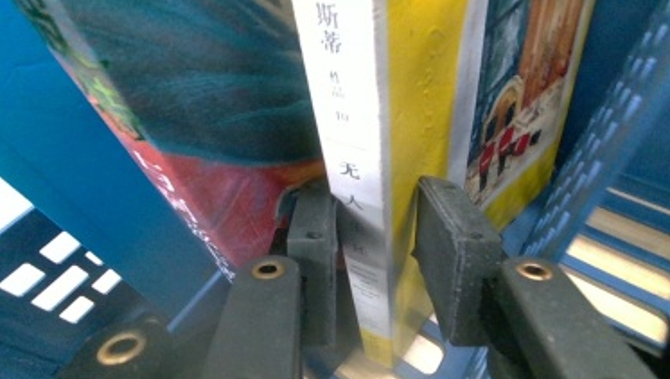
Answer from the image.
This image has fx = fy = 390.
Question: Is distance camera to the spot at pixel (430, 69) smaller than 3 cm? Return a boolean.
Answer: false

